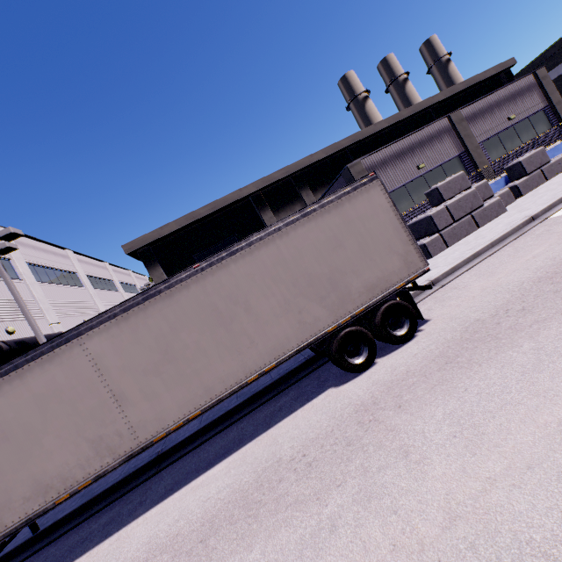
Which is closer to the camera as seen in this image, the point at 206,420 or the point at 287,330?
the point at 287,330

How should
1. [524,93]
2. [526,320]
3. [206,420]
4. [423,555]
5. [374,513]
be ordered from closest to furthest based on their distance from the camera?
[423,555] < [374,513] < [526,320] < [206,420] < [524,93]

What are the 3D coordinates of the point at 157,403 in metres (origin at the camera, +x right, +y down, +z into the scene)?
(-2.52, 2.51, 5.75)

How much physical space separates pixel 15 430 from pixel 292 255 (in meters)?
6.41

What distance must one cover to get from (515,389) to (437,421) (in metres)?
1.10

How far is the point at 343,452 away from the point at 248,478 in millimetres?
1954

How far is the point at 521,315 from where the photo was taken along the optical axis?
536cm

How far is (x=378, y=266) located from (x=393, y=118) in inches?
998

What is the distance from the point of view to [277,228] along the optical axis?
21.2 ft

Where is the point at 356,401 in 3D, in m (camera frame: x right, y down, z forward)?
(1.51, 2.40, 5.58)

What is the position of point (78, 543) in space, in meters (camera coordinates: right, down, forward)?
(-4.43, 5.75, 6.15)

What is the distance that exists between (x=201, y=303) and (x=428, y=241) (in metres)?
11.2

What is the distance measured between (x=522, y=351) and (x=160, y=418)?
662 cm

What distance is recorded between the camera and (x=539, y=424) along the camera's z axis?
317 centimetres

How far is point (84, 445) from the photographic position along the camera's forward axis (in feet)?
18.0

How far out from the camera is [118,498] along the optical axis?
720cm

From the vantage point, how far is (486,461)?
310 cm

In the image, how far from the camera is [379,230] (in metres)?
6.91

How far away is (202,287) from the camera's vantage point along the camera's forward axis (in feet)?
20.0

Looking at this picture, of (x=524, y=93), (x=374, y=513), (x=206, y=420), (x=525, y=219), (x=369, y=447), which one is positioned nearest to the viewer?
(x=374, y=513)

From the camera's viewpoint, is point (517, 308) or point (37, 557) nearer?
point (517, 308)

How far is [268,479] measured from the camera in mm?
4797
